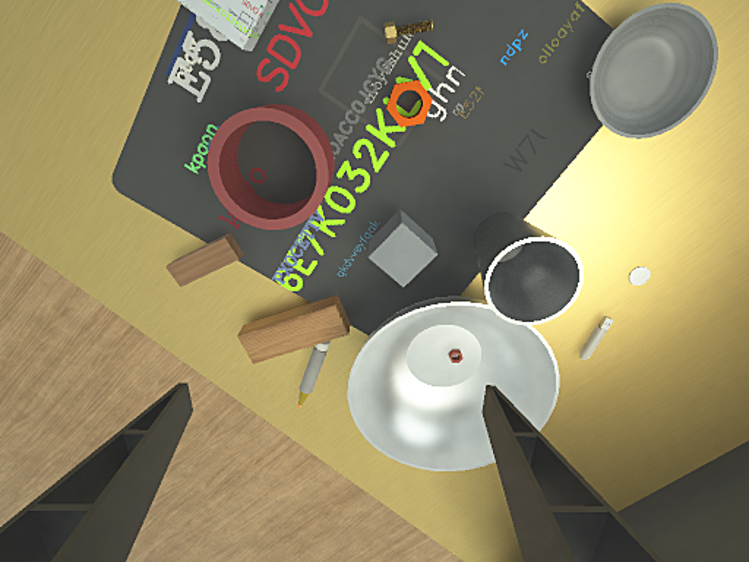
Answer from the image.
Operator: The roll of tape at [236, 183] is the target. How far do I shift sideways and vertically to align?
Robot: Left by 101mm; up by 24mm.
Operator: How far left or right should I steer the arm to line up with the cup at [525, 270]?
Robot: Right by 150mm.
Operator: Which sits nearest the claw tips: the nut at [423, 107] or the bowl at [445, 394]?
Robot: The nut.
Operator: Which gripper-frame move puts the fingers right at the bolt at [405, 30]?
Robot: Right by 40mm; up by 138mm; forward by 255mm.
